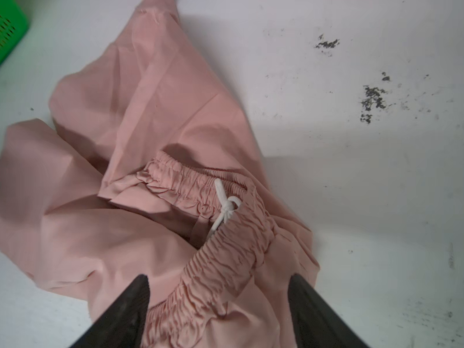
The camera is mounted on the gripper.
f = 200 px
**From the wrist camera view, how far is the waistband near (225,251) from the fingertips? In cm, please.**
4.7 centimeters

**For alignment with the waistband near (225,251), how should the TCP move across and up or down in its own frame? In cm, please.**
0.6 centimeters right / 2.4 centimeters down

